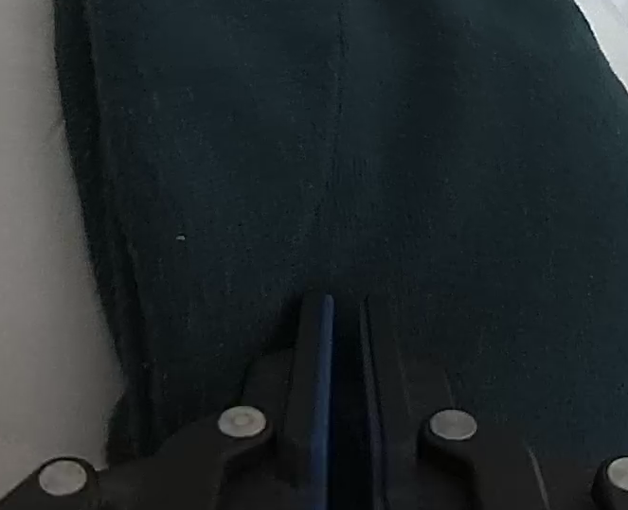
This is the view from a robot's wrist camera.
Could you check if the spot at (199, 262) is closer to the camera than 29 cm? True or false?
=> true
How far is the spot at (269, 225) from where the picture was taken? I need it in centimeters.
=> ~13.3 cm
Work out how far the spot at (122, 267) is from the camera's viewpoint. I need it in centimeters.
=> ~12.4 cm
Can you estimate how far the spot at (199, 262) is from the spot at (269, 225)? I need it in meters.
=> ~0.019 m
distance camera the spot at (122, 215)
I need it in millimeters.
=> ~123 mm
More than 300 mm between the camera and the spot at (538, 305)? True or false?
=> false
